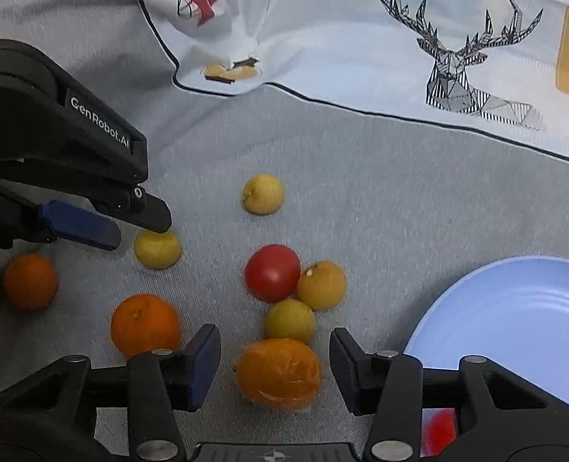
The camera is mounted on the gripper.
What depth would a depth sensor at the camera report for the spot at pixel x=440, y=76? About 37.4 cm
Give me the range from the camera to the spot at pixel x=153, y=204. About 20.1 cm
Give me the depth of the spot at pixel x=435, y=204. About 26.7 cm
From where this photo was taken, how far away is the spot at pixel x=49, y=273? About 23.0 cm
